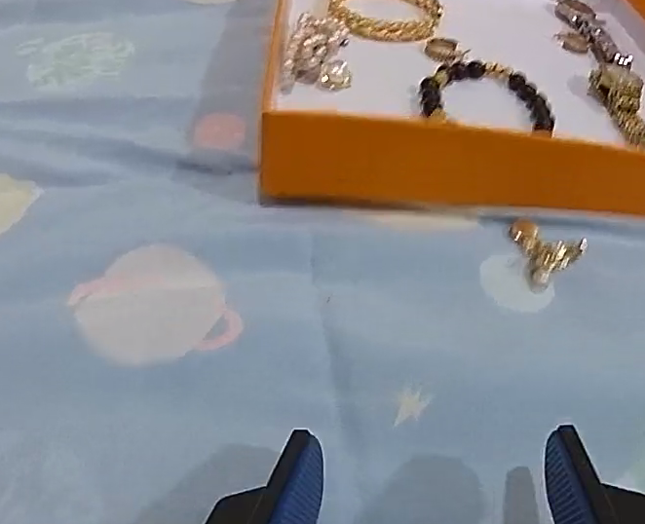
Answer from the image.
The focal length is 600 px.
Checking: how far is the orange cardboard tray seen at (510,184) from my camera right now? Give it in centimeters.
Around 18.1 centimeters.

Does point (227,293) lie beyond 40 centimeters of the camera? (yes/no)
No.

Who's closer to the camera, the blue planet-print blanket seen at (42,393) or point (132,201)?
The blue planet-print blanket seen at (42,393).

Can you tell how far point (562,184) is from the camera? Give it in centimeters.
Around 18.1 centimeters.

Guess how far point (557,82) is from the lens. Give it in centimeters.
Around 25.8 centimeters.

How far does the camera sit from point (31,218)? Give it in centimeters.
Around 18.0 centimeters.

